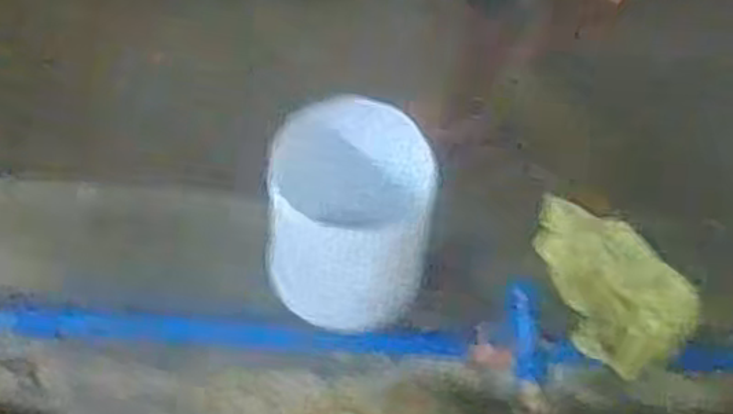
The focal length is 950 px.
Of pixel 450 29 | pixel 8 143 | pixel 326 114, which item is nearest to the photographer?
pixel 326 114

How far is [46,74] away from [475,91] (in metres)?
1.369

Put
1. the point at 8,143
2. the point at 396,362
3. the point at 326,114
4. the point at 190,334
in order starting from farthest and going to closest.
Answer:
the point at 8,143 > the point at 190,334 > the point at 396,362 > the point at 326,114

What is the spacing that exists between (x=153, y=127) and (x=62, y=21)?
39.1 centimetres

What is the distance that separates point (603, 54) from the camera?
1.839 m

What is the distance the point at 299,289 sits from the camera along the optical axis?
0.896 meters

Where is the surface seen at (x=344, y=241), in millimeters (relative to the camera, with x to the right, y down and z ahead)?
(-21, 32, 886)

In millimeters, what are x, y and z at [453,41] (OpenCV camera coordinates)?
(168, -320, 1841)

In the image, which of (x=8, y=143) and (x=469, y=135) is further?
(x=8, y=143)

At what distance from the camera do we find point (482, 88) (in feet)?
6.083

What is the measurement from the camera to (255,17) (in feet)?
9.211

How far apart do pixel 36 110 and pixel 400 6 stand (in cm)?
126.5

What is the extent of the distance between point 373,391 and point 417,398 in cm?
5.0

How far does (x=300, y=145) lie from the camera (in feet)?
2.836

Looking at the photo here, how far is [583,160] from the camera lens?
1.917 metres

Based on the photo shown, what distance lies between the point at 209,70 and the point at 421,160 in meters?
2.126

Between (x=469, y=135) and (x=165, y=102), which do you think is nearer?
(x=469, y=135)

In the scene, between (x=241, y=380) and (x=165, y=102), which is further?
(x=165, y=102)

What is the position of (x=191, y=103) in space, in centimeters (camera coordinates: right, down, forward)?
(-51.7, -30.5, 280.5)

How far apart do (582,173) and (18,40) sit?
5.246ft

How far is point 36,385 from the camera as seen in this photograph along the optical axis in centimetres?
110.9

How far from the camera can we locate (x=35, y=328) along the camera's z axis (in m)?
1.115

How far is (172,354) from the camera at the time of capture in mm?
1206
